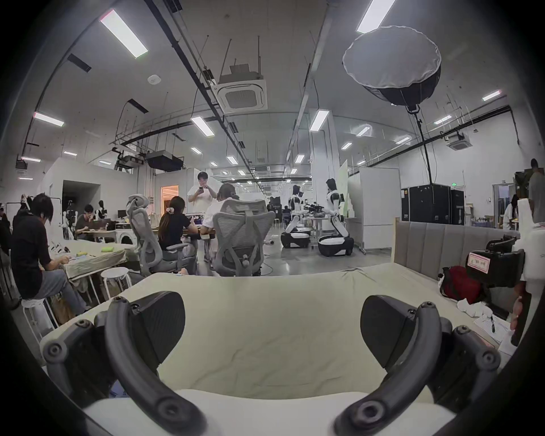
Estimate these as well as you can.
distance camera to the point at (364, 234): 2.95 m
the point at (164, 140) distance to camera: 5.80 m
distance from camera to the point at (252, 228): 1.27 m
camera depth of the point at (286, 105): 5.23 m
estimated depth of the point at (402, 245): 1.00 m
